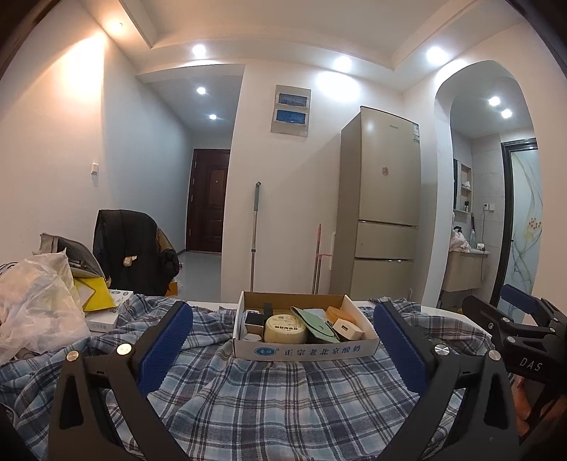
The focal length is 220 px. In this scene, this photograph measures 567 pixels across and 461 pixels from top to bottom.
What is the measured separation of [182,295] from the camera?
82.98 inches

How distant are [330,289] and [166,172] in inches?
115.32

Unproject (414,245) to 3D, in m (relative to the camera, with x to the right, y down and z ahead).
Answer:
(0.972, 0.045, 1.404)

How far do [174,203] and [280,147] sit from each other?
8.544ft

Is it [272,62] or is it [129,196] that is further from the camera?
[129,196]

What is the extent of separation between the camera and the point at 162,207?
2.997 m

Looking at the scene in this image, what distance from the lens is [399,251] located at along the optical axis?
1.395 metres

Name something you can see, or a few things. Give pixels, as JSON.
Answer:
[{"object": "plastic bag", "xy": [35, 301]}]

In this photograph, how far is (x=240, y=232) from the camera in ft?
5.755

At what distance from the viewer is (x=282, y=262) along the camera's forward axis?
1810 mm

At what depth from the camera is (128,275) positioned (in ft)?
3.778

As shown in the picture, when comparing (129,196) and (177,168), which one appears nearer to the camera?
(129,196)

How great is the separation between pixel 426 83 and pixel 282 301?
230.3cm

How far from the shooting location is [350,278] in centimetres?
142.5

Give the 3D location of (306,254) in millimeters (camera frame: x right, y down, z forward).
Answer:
(190, 128, 1821)

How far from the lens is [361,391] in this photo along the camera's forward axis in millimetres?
228

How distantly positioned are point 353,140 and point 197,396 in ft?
5.463

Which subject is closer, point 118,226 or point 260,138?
point 118,226
